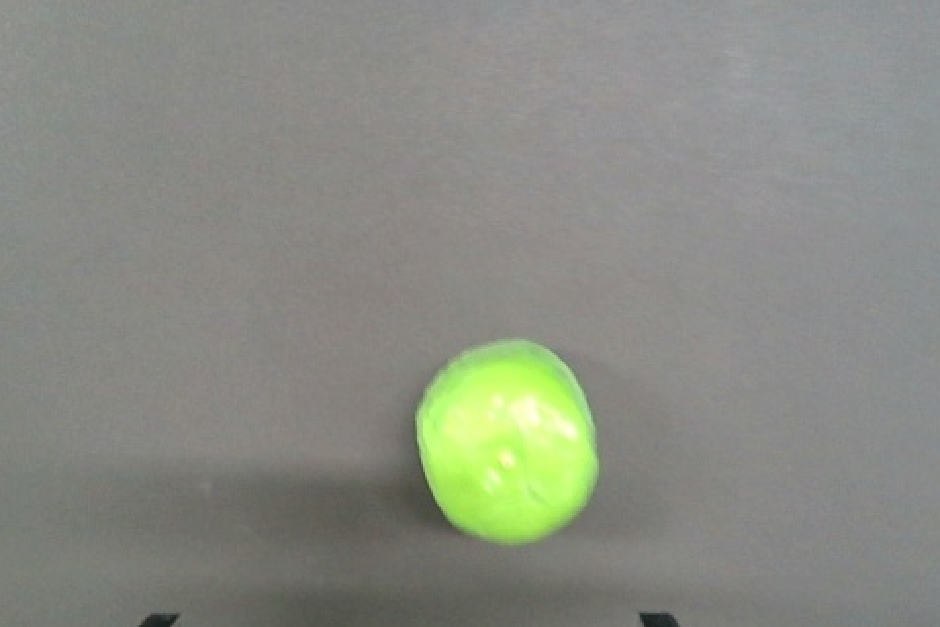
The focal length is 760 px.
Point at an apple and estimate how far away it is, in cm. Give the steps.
Position in the image: (506, 439)
Endpoints: (421, 467), (591, 420)
Size in the image = sqrt((591 - 421)^2 + (467 - 420)^2) = 176 px
Real size ≈ 6.1 cm
Distance from the camera = focal length * real size / size in the image = 760 * 6.1 / 176 = 26.3 cm
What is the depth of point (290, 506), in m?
0.34
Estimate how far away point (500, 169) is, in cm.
31.5
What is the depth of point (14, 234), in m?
0.33
